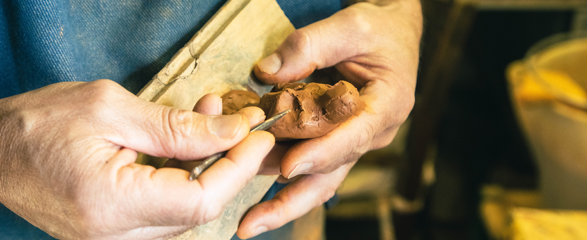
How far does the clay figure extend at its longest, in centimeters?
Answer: Roughly 7.2 centimetres
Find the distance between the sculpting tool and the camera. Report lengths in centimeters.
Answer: Roughly 20.2 centimetres
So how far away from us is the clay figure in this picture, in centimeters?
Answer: Roughly 22.5 centimetres
